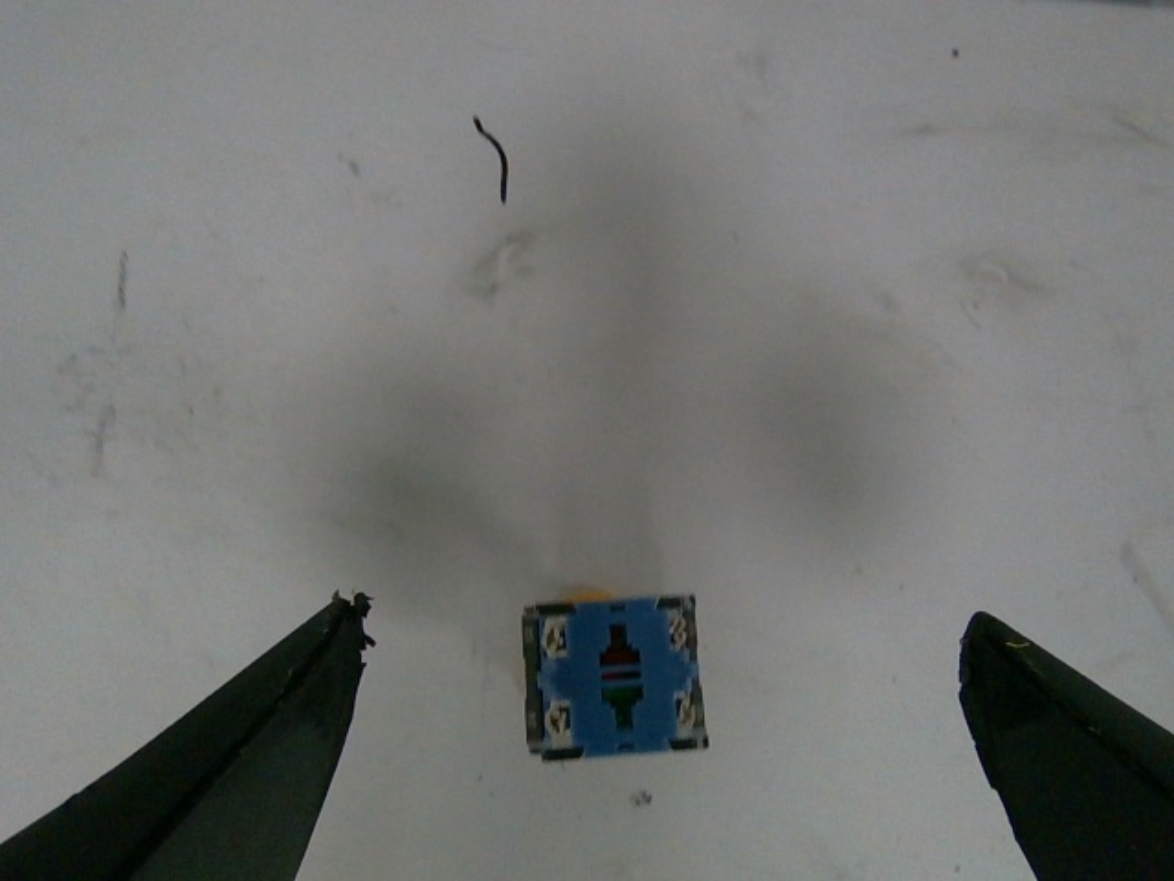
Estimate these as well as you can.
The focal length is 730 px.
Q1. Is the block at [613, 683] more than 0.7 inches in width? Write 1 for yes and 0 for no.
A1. 1

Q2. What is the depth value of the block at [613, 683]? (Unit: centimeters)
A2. 13.9 centimeters

